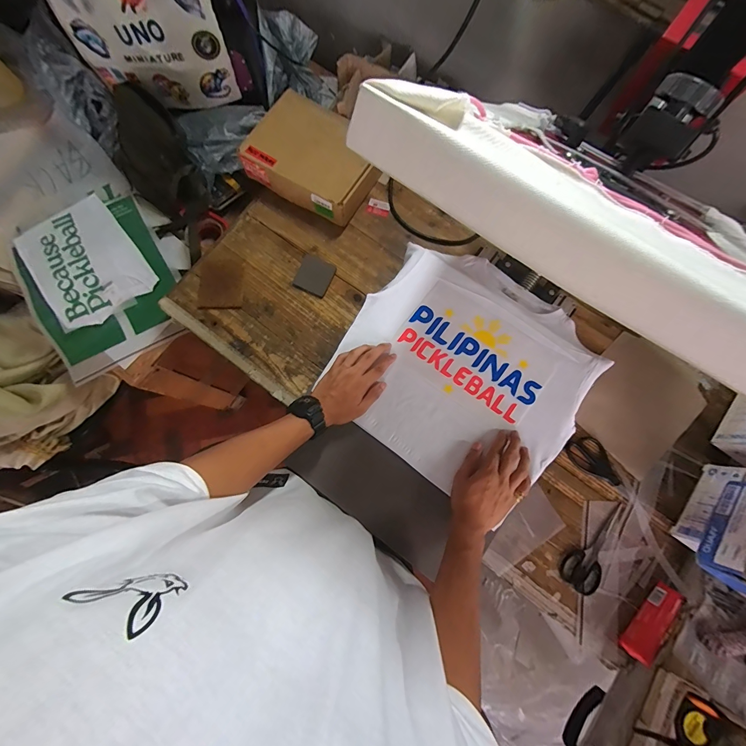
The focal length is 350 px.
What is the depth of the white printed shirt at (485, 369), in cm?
60.8
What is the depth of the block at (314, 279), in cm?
76.7
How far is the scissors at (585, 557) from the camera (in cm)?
64.9
